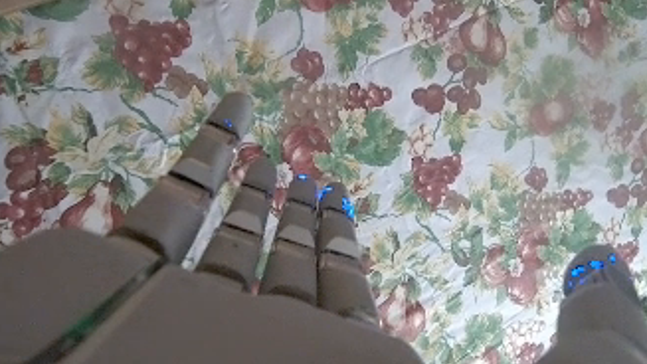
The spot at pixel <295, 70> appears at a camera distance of 599 millimetres.
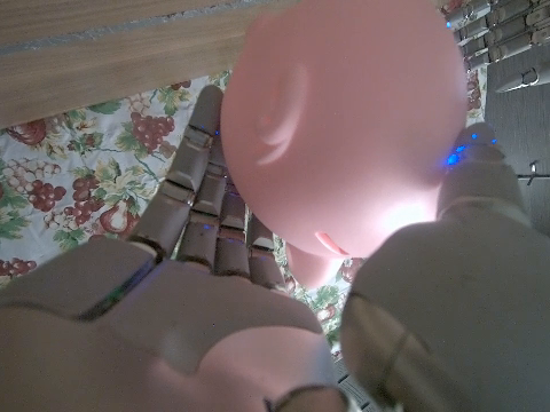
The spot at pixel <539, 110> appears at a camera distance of 1528 millimetres.
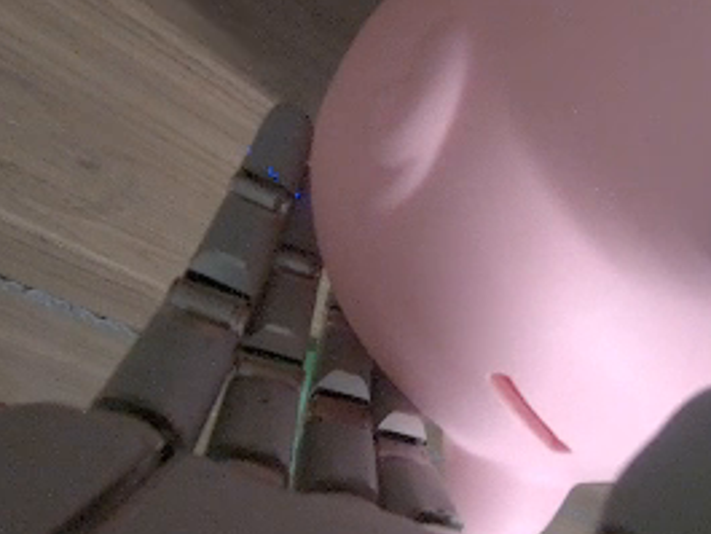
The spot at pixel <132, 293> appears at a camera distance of 272 millimetres.
